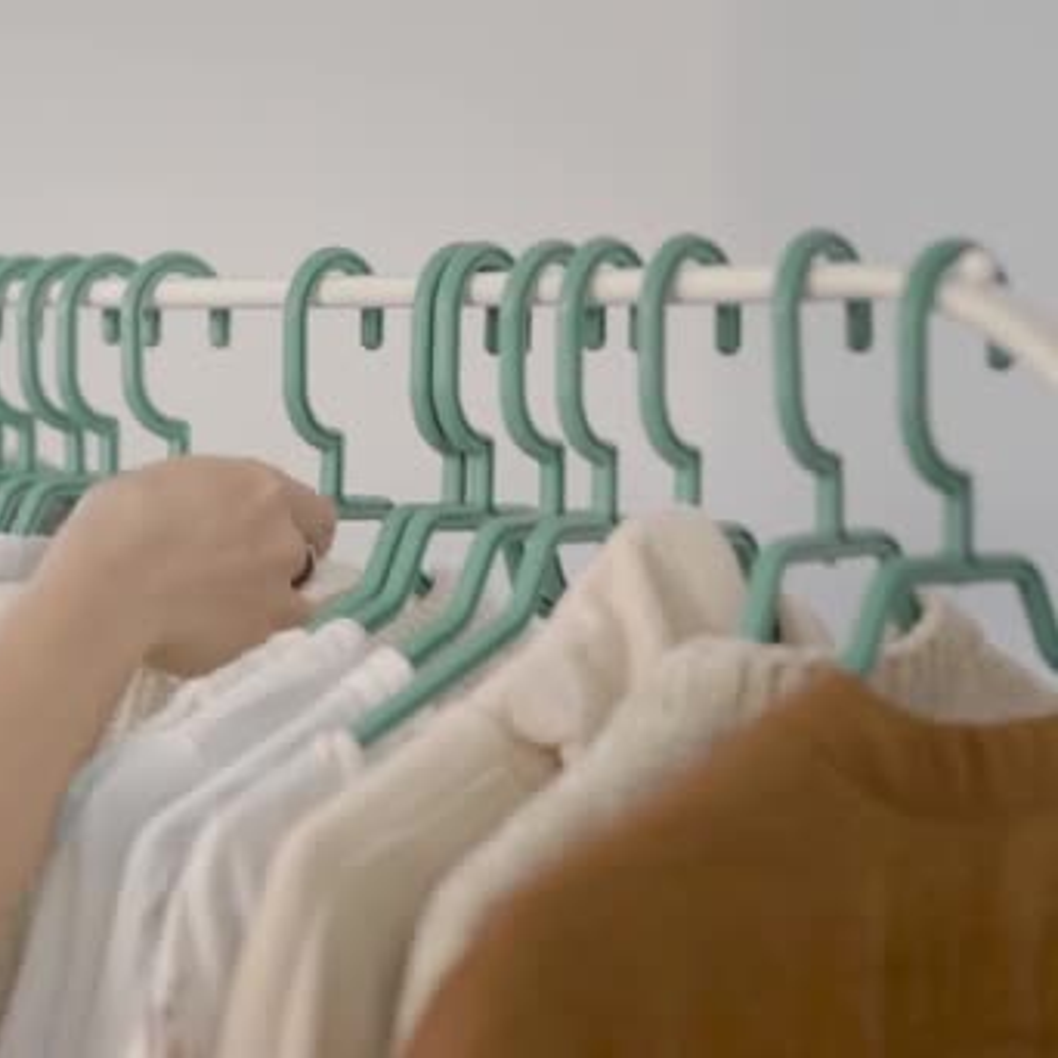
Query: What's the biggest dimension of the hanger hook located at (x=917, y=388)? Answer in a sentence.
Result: I'd put the hanger hook located at (x=917, y=388) at 11 centimeters.
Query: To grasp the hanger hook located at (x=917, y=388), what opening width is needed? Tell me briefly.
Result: About 4 centimeters, judging by the image.
